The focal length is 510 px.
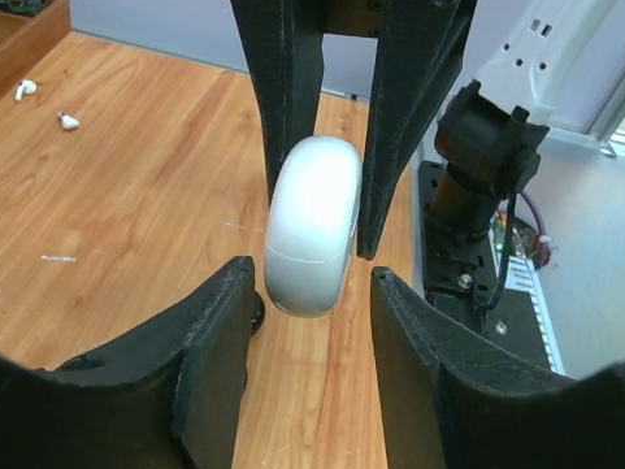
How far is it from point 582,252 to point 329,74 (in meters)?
0.436

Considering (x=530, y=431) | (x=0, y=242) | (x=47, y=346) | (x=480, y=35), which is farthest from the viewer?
(x=480, y=35)

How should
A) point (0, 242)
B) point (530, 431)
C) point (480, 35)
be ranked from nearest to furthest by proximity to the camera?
1. point (530, 431)
2. point (0, 242)
3. point (480, 35)

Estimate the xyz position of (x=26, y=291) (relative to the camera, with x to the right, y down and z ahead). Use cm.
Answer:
(-21.3, 4.2, 37.7)

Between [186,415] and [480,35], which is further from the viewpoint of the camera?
[480,35]

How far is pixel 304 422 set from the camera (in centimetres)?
35.0

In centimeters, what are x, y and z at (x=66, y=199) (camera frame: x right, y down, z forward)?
(-22.1, -3.2, 45.2)

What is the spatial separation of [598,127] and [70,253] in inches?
28.67

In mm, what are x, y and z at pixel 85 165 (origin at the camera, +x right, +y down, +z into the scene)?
(-222, -67, 489)

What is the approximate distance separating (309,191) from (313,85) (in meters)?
0.056

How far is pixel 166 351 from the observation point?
0.082 metres

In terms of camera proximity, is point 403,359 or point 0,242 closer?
point 403,359

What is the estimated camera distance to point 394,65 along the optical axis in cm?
12.3

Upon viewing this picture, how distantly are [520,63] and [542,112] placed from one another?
44mm

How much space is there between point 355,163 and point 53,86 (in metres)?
0.564

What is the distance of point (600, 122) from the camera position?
0.740 m

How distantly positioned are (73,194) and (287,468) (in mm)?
304

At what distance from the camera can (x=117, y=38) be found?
2.541 ft

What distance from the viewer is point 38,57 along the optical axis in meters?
0.599

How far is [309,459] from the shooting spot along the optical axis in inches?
13.12

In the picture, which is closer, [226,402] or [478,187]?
[226,402]

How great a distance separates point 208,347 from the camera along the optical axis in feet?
0.303

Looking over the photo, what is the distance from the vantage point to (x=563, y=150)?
0.709m
